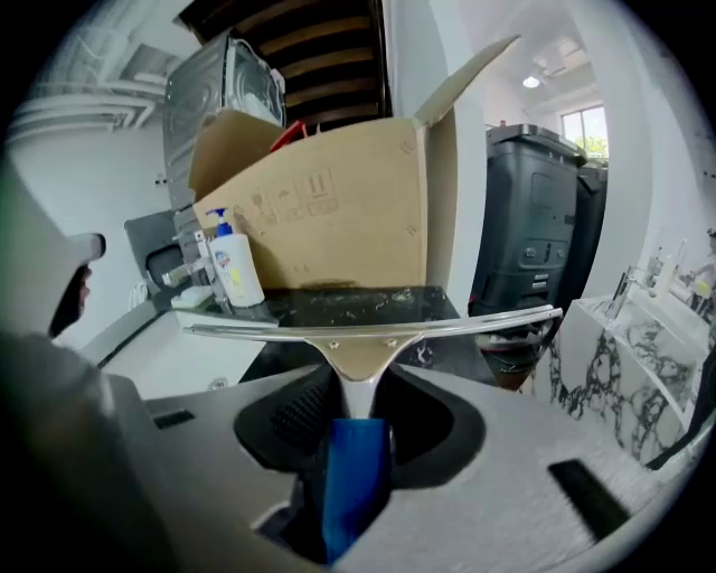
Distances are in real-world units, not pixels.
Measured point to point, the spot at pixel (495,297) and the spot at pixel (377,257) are 69 centimetres apart.
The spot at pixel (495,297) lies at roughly 65 centimetres from the camera.
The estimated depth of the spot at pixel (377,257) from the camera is 31 centimetres.
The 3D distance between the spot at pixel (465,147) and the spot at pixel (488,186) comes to 29 centimetres.
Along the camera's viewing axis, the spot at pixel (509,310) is 64 centimetres out.
